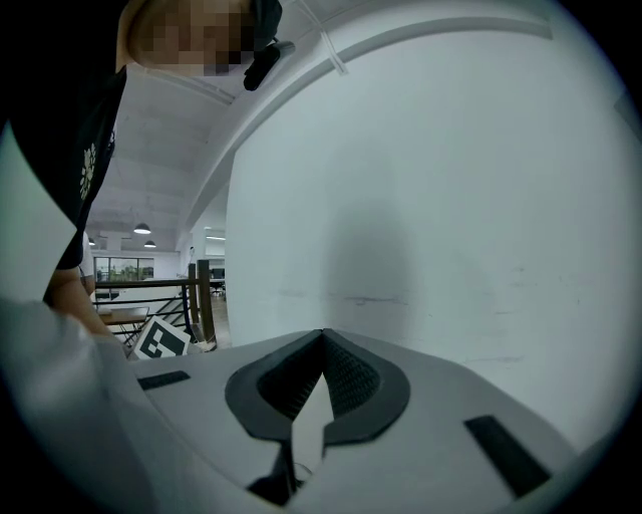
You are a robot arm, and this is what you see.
- What's the distance from my viewpoint to the surface at (238,219)? I need it in cm.
- 86.1 cm
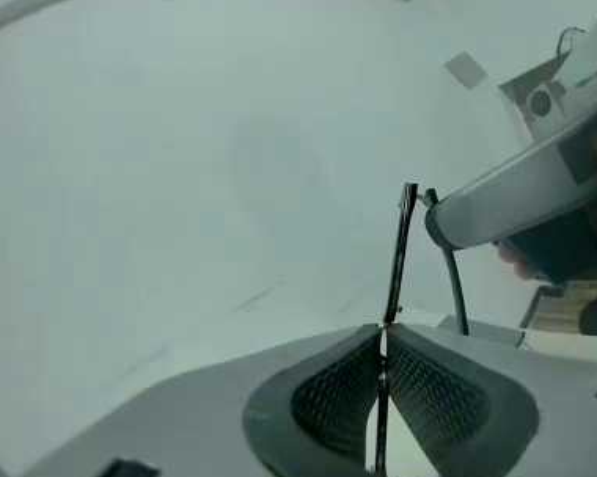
- What's the distance from my viewpoint to the surface at (552,146)? I need it in cm.
- 4.9 cm
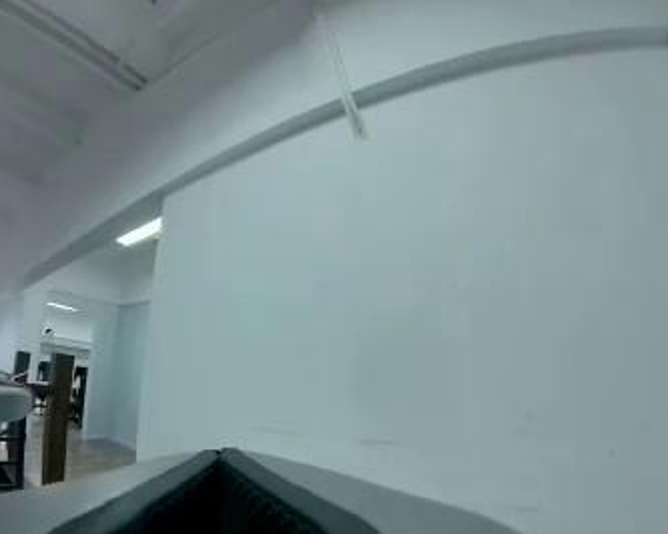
- What's the distance from my viewpoint to the surface at (303,261)? I need it in cm.
- 99.0 cm
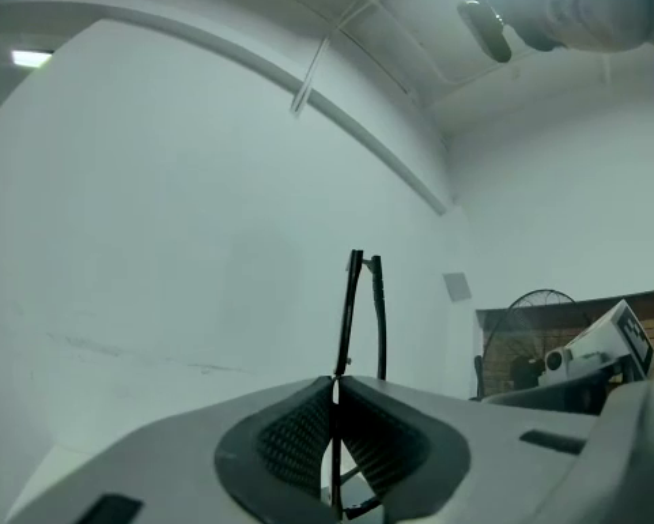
- What's the distance from my viewpoint to the surface at (488,248)? I need it in cm.
- 122.4 cm
